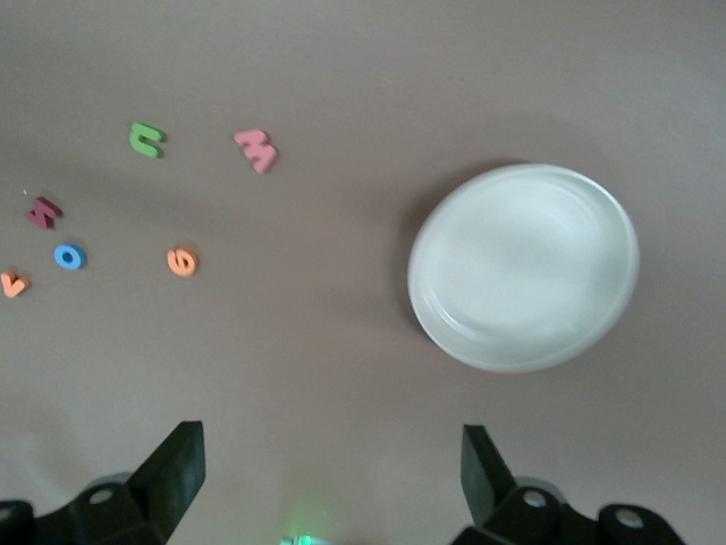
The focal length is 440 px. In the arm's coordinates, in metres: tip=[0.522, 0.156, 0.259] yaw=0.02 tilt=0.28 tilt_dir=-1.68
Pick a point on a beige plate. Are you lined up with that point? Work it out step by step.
Beige plate: at (522, 267)
Where the gripper would land: (360, 229)
Error right in the image ~ 0.150 m
Error up in the image ~ -0.035 m
Image right, in the arm's axes = (cos(yaw), sin(yaw)) = (cos(0.02), sin(0.02)) = (1.000, 0.020)
Image up, in the arm's axes = (-sin(yaw), cos(yaw)) = (-0.020, 1.000)
Move = error right * image right + error up * image up = 0.150 * (1.000, 0.020) + (-0.035) * (-0.020, 1.000) = (0.151, -0.032) m
New position = tip + move = (0.522, 0.156) + (0.151, -0.032) = (0.673, 0.124) m
Length of the move = sqrt(0.151**2 + (-0.032)**2) = 0.154 m
Lined up (within 0.02 m)? 0.154 >= 0.02, so no
